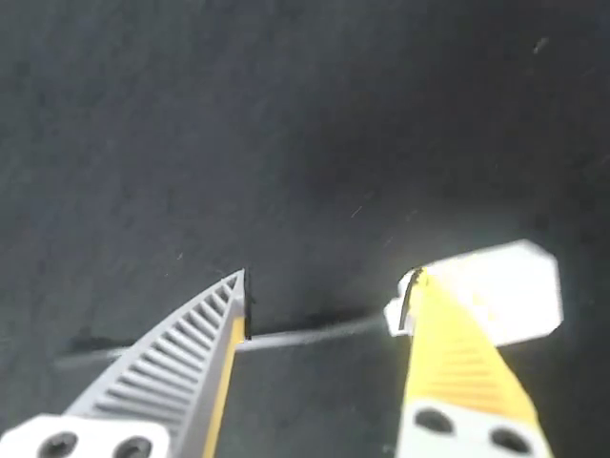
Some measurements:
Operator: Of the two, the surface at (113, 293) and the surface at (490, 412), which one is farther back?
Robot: The surface at (113, 293) is more distant.
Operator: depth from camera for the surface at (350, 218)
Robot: The surface at (350, 218) sits about 6.2 inches away.
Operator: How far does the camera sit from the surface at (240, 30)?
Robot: I'd say 5.6 inches.
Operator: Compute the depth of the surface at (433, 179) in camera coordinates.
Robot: Close to 6.1 inches.
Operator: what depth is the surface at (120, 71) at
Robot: Somewhere near 5.7 inches.
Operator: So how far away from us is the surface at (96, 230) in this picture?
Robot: 6.2 inches.
